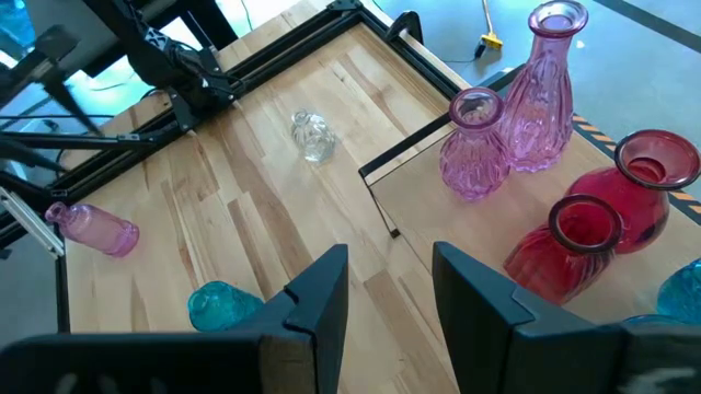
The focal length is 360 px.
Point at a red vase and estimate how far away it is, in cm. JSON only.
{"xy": [655, 157], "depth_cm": 21.9}
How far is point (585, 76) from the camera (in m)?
1.523
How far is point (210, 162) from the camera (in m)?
0.666
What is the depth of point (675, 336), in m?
0.035
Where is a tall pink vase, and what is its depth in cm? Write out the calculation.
Pixel: (537, 125)
Edges: (514, 81), (570, 89)
Span in the image = √((570 − 514)² + (89 − 81)²) = 57 px
Real span ≈ 4.2 cm
Distance = focal length × real span / span in the image = 360 × 4.2 / 57 = 26.5 cm
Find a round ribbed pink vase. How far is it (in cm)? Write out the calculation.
Pixel: (473, 151)
Edges: (444, 143), (503, 143)
Span in the image = 503 − 444 = 59 px
Real span ≈ 4.9 cm
Distance = focal length × real span / span in the image = 360 × 4.9 / 59 = 29.9 cm
